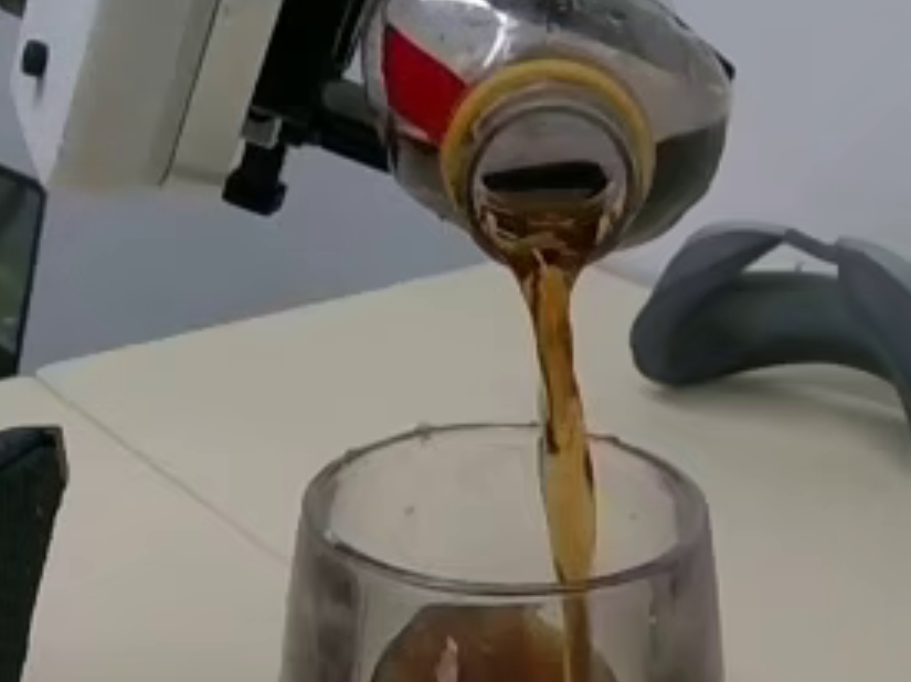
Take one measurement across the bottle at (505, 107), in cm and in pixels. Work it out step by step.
Physical size ≈ 5.6 cm
Endpoints: (375, 107), (727, 107)
Size in the image = 727 − 375 = 352 px
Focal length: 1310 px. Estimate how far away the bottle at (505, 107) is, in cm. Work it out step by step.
Distance from the camera = focal length × physical size ÷ size in the image = 1310 × 5.6 ÷ 352 = 20.8 cm
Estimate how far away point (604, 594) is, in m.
0.190
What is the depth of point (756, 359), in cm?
66.4
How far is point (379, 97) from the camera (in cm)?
21.9
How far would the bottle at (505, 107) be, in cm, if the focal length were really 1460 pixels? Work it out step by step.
Distance from the camera = focal length × physical size ÷ size in the image = 1460 × 5.6 ÷ 352 = 23.2 cm
